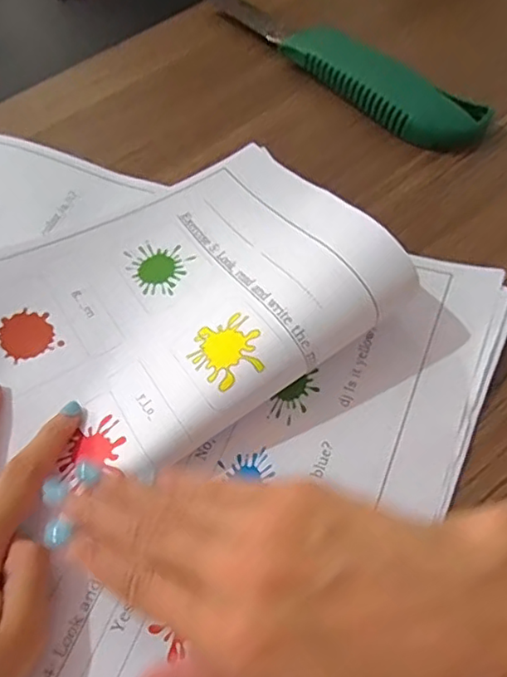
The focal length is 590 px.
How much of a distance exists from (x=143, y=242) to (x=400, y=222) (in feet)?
0.459

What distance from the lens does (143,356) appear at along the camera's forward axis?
272 millimetres

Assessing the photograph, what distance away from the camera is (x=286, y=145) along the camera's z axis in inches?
14.53

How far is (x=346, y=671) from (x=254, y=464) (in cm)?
10.8

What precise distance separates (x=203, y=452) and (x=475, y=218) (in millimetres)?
200

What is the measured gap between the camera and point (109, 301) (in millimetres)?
296

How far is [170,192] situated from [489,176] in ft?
0.586

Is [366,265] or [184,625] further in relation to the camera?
[366,265]

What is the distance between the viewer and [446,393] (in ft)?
0.896

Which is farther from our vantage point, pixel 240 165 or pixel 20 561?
pixel 240 165

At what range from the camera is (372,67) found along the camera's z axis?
379mm

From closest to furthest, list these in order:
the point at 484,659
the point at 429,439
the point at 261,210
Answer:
the point at 484,659, the point at 429,439, the point at 261,210

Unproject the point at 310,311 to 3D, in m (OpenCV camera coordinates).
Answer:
(0.024, -0.010, 0.256)

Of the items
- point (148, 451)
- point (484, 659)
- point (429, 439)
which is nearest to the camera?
point (484, 659)

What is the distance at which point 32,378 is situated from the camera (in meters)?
0.272

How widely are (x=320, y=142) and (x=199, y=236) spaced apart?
105 millimetres

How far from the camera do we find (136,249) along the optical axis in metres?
0.314

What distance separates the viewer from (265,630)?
15.5 cm

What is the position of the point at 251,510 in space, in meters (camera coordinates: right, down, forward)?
(0.000, 0.056, 0.185)

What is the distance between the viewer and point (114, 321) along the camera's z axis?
0.948 feet

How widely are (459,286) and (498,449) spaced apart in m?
0.083

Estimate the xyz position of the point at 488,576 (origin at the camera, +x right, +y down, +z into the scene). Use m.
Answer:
(0.068, 0.069, 0.164)

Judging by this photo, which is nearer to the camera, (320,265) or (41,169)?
(320,265)
